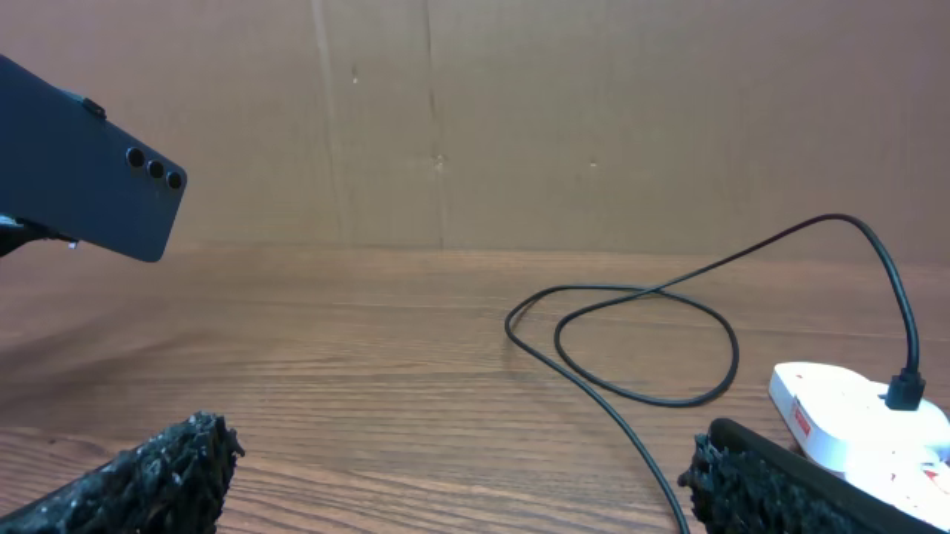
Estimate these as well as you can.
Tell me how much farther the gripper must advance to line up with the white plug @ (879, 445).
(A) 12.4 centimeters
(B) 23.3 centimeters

(A)

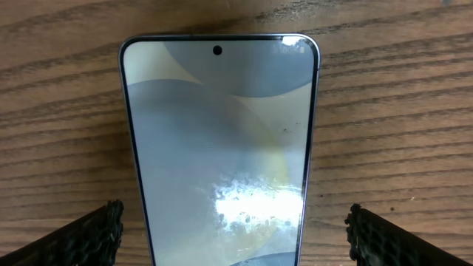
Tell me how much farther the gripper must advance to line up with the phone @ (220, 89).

2.0 centimeters

